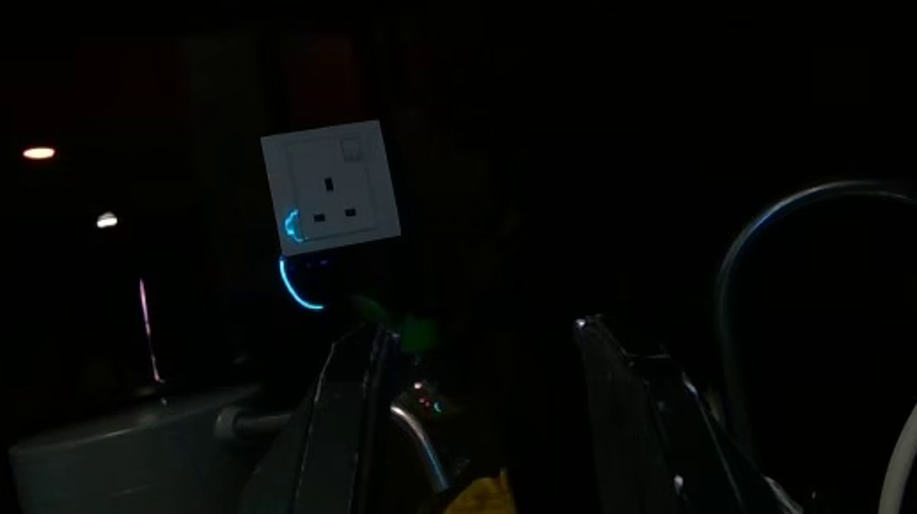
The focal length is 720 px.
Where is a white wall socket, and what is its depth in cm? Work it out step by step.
Position in the image: (330, 178)
Edges: (271, 197), (390, 175)
Size in pixels = sqrt((390 - 271)^2 + (197 - 175)^2) = 121 px
Actual size: about 8.4 cm
Distance = focal length * actual size / size in pixels = 720 * 8.4 / 121 = 50.0 cm
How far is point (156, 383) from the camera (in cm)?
47.5
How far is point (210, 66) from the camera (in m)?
0.499
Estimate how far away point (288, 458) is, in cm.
7.7
